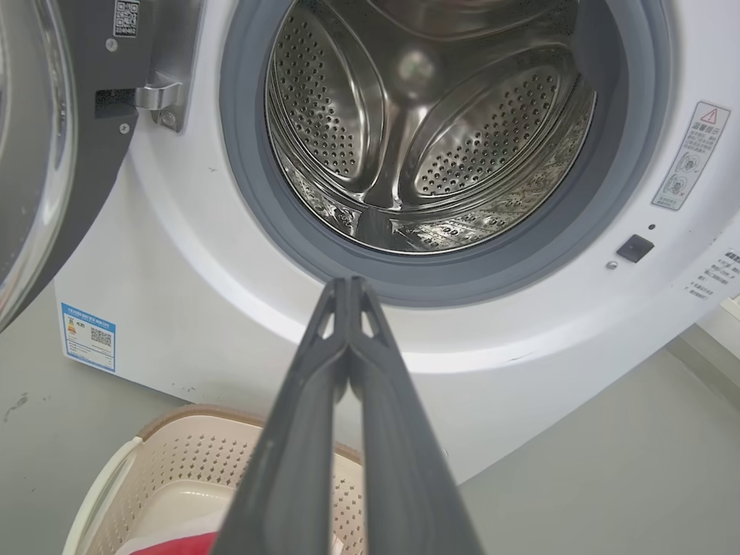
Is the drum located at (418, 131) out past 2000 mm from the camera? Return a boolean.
False
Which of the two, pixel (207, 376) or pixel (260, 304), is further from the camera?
That would be pixel (207, 376).
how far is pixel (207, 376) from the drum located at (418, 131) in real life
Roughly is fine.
The distance is about 525 mm.
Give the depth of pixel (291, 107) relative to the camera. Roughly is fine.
I'd estimate 683 mm.
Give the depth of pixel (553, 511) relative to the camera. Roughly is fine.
Roughly 707 mm from the viewpoint.
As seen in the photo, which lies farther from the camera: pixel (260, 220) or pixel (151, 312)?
Probably pixel (151, 312).
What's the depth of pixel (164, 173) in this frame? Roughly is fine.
That's 341 mm.
